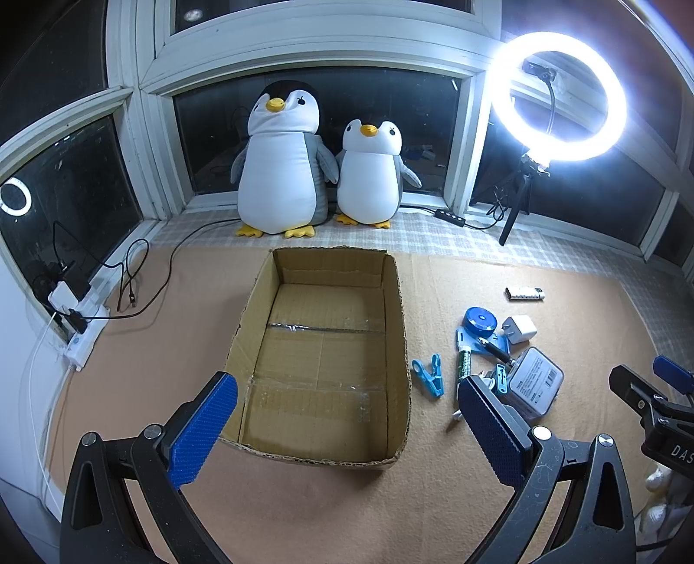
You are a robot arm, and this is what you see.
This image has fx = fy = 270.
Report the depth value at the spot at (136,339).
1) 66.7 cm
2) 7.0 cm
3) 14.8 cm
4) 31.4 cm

4

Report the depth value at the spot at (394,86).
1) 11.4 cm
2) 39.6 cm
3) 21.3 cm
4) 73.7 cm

2

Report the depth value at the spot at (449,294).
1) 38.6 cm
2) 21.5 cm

1

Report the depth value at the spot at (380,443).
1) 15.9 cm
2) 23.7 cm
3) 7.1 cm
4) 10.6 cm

2

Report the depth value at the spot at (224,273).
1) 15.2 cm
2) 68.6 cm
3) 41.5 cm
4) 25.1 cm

3

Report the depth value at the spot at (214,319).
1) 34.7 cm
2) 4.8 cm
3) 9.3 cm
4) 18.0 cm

1

